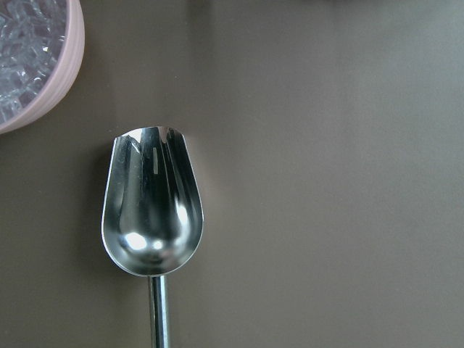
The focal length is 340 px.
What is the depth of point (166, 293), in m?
0.330
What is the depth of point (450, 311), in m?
0.361
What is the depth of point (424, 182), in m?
0.357
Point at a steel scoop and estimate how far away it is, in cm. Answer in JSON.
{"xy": [152, 220], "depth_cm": 33.2}
